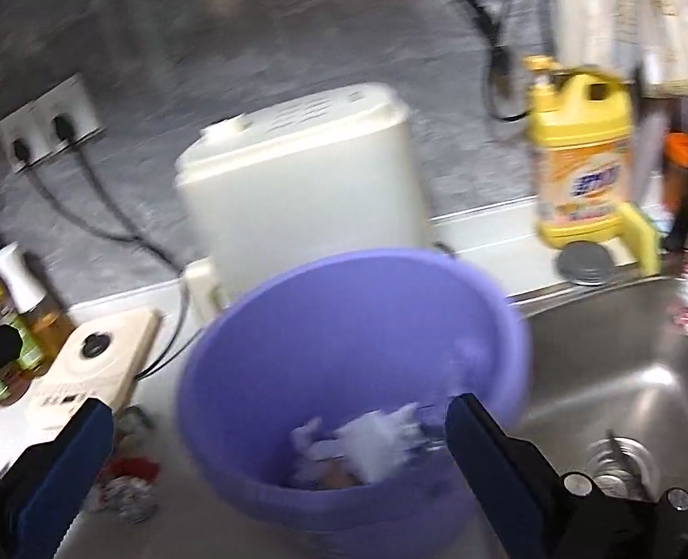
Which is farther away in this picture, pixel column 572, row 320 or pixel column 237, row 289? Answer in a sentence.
That's pixel column 572, row 320.

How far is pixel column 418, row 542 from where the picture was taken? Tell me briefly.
Depth: 21.8 centimeters.

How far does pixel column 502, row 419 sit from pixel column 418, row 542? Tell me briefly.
Around 11.4 centimeters, point to point.

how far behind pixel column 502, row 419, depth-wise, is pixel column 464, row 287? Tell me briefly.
About 8.9 centimeters further away.

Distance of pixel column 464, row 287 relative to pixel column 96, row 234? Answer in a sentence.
I'd say 53.7 centimeters.

